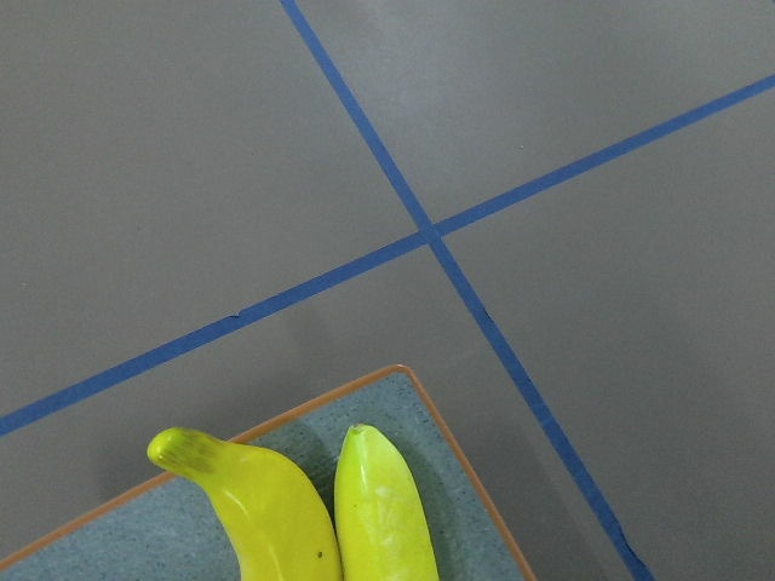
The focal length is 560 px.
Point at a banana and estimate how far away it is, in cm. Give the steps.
Location: (270, 508)
Edge pixels: (224, 526), (300, 468)
Apparent span = sqrt((300 - 224)^2 + (526 - 468)^2) = 96 px
Real span ≈ 3.7 cm
Distance from the camera = focal length * real span / apparent span = 560 * 3.7 / 96 = 21.6 cm
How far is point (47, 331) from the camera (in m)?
0.324
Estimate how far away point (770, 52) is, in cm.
47.0
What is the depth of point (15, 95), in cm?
37.7
